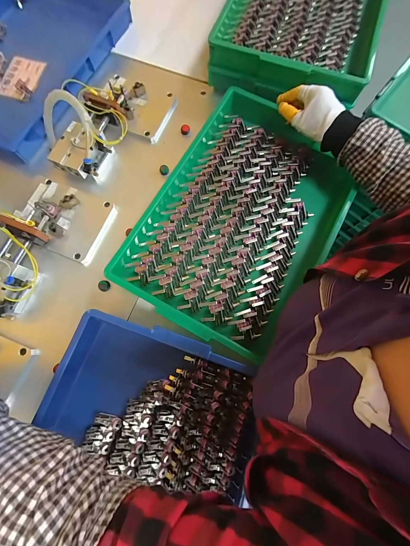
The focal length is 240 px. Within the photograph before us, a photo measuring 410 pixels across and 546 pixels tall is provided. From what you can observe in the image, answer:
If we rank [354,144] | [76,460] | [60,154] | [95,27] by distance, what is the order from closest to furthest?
[76,460], [354,144], [60,154], [95,27]

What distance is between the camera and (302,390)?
226 mm

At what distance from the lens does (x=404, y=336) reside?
17.6 centimetres

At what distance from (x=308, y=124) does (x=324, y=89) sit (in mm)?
49

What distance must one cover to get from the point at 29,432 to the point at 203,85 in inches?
25.13

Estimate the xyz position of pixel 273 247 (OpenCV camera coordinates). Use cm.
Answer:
(11.3, -4.2, 40.4)

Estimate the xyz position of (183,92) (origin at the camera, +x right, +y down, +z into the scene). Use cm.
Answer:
(-4.4, -36.7, 49.8)

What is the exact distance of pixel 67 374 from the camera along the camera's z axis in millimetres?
350

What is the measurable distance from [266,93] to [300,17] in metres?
0.190

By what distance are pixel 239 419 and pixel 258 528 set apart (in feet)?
0.543

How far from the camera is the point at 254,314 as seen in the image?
1.226ft

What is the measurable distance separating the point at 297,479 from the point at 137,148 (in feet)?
1.748

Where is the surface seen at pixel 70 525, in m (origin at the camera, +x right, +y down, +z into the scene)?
(-0.100, 0.189, 0.183)

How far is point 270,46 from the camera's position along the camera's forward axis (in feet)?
1.508

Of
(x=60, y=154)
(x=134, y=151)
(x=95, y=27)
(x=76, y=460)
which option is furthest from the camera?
(x=95, y=27)

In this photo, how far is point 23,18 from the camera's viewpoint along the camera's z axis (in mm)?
568

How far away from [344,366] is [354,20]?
0.652 metres

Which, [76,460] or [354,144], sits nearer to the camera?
[76,460]

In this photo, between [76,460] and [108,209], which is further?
[108,209]

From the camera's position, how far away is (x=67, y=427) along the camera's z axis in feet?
1.121

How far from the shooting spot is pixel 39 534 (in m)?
0.179

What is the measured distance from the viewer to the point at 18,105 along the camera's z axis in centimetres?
49.6

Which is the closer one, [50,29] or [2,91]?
[2,91]
